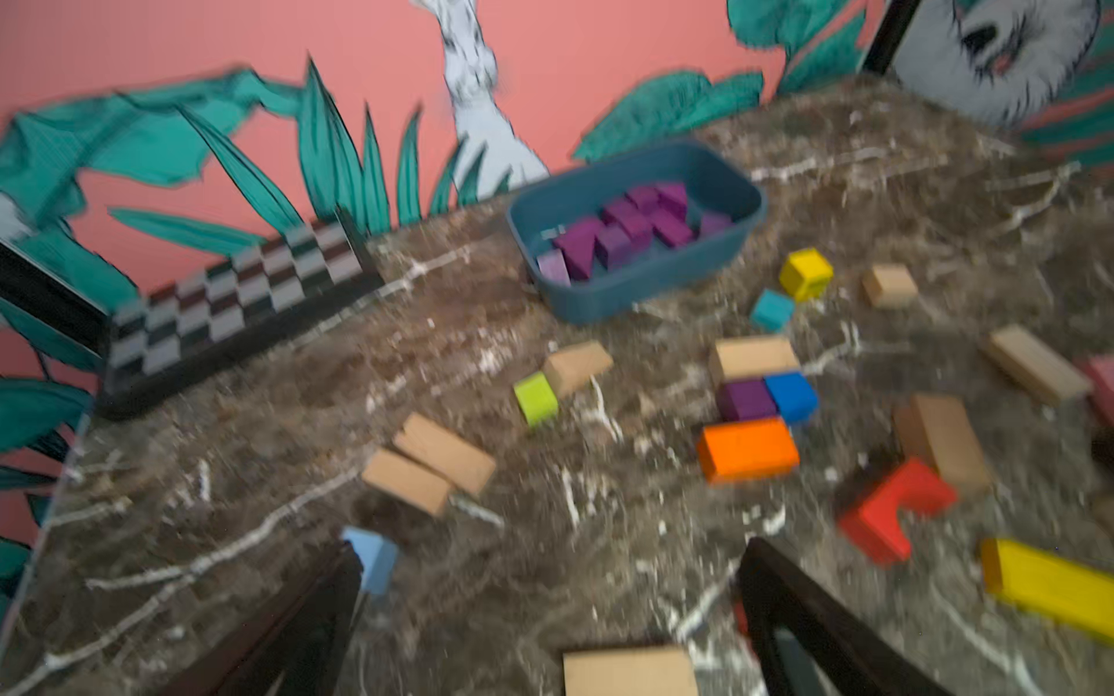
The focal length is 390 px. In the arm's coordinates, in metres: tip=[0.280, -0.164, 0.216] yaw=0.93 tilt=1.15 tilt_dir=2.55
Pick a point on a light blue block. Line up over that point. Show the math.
Light blue block: pixel (374, 561)
Where the gripper would land: (579, 631)
Error right in the picture ≈ -0.135 m
Error up in the picture ≈ 0.035 m
Picture right, in the arm's axes = (cos(yaw), sin(yaw)) = (cos(0.93), sin(0.93)) = (0.598, 0.802)
Picture up, in the arm's axes = (-sin(yaw), cos(yaw)) = (-0.802, 0.598)
Move = error right × picture right + error up × picture up = -0.135 × (0.598, 0.802) + 0.035 × (-0.802, 0.598) = (-0.109, -0.087) m
New position = tip + move = (0.280, -0.164) + (-0.109, -0.087) = (0.171, -0.251) m
Length of the move = √((-0.109)² + (-0.087)²) = 0.139 m
Already lined up (within 0.02 m)? 0.139 ≥ 0.02, so no
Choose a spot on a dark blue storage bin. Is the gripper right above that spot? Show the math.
Dark blue storage bin: pixel (639, 286)
Where the gripper would land: (579, 631)
Error right in the picture ≈ 0.070 m
Error up in the picture ≈ 0.248 m
Picture right, in the arm's axes = (cos(yaw), sin(yaw)) = (cos(0.93), sin(0.93)) = (0.598, 0.802)
Picture up, in the arm's axes = (-sin(yaw), cos(yaw)) = (-0.802, 0.598)
Move = error right × picture right + error up × picture up = 0.070 × (0.598, 0.802) + 0.248 × (-0.802, 0.598) = (-0.157, 0.204) m
New position = tip + move = (0.280, -0.164) + (-0.157, 0.204) = (0.123, 0.040) m
Length of the move = √((-0.157)² + 0.204²) = 0.257 m
Lined up (within 0.02 m)? 0.257 ≥ 0.02, so no
